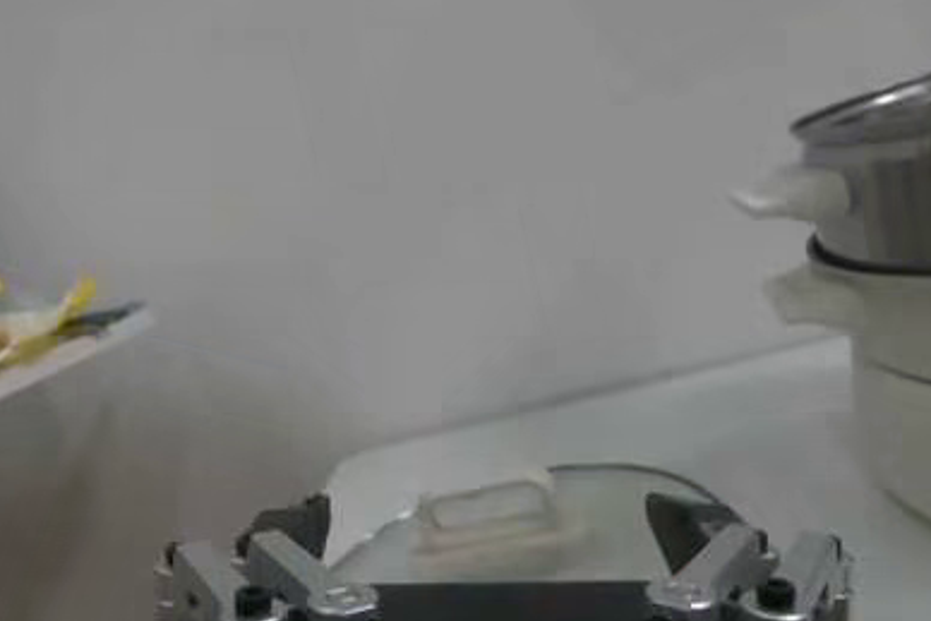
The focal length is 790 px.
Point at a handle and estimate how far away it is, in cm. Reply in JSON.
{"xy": [807, 193], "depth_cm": 40.2}
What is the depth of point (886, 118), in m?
0.36
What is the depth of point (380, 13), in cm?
73.5
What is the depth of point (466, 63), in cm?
73.2
